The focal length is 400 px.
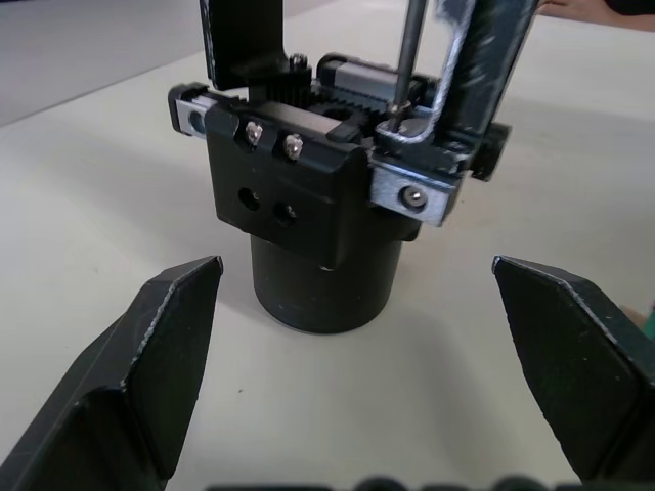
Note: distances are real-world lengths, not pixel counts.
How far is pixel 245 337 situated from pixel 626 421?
3.69 inches

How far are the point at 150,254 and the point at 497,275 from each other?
0.12 m

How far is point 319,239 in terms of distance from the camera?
0.284 ft

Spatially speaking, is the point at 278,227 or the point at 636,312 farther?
the point at 636,312

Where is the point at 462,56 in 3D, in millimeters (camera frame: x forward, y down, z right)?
(71, -33, 24)

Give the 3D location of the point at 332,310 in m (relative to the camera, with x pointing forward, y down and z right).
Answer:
(0.115, 0.019, 0.001)

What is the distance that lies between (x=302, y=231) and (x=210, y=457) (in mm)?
58

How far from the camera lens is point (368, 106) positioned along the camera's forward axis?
0.10 m

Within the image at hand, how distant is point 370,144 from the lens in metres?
0.09

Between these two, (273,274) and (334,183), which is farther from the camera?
(273,274)

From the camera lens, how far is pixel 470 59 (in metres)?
0.07

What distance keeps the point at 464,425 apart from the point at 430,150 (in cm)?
7.1

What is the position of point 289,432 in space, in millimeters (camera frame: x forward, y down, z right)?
(100, 47, -10)

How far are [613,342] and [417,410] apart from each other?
5.6 centimetres

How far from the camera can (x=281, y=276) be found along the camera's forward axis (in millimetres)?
111

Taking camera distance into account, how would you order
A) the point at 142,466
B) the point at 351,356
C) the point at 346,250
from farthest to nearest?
the point at 351,356, the point at 346,250, the point at 142,466

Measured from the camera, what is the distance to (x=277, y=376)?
0.367ft

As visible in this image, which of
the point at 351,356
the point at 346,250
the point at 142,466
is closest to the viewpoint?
the point at 142,466

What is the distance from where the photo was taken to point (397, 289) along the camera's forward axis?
5.43 inches

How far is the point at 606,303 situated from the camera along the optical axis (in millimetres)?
71

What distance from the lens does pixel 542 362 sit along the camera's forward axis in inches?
3.13

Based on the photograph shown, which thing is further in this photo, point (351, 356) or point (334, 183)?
point (351, 356)
